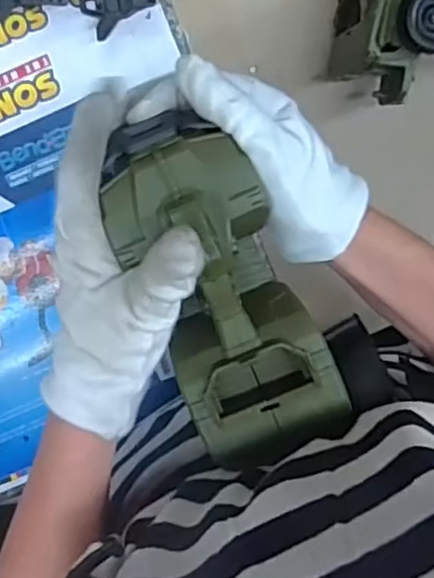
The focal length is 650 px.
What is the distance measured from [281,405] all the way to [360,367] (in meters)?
0.052

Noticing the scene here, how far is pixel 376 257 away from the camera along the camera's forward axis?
14.26 inches

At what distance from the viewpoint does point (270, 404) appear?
13.76 inches

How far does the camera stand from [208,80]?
1.036ft

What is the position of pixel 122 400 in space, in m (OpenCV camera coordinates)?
(-0.051, 0.059, 0.345)

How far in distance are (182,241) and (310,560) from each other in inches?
5.17

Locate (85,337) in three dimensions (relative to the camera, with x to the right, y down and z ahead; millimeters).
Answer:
(-68, 25, 326)

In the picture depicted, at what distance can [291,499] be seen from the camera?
0.286 meters

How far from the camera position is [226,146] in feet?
1.067

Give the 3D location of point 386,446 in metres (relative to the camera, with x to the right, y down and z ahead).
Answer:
(0.071, 0.068, 0.298)

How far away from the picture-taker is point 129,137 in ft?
1.060

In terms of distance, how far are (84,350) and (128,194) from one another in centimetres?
8.2

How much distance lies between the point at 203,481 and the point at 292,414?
5.8 cm

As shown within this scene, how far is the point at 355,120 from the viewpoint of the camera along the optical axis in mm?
587

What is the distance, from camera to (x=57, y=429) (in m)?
0.347

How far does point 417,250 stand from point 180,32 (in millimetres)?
263

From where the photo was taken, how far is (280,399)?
1.149 ft
